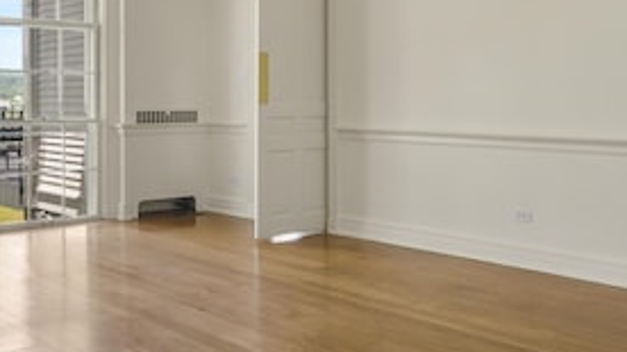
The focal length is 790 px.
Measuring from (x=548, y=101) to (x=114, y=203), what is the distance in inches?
162

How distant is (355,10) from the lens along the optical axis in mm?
6391

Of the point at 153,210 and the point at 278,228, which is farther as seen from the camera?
the point at 153,210

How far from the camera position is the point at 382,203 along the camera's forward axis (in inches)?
250

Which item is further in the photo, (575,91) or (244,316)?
(575,91)

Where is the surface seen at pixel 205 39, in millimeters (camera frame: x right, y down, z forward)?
(-1093, -1378, 7877)

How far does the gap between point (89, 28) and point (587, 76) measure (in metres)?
4.49

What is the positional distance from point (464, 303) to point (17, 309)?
243cm

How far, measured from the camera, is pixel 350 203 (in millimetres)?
6583

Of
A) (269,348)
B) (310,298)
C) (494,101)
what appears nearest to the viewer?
(269,348)

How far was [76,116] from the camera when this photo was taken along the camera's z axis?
7.33m

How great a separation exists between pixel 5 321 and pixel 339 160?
128 inches

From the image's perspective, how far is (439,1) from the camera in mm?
5823

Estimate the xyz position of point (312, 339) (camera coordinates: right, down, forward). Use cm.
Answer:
(-1, 76, 383)

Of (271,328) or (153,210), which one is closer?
(271,328)

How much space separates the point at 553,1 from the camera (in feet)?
17.0

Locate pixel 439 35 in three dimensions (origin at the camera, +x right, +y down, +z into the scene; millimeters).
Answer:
(920, -1041, 5835)

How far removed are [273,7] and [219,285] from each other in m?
2.42

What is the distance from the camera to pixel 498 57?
18.0 feet

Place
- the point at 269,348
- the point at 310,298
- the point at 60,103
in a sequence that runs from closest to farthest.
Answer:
the point at 269,348 → the point at 310,298 → the point at 60,103

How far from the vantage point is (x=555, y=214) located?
528cm

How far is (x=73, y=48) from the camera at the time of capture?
23.8ft

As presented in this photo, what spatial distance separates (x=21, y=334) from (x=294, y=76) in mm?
3291
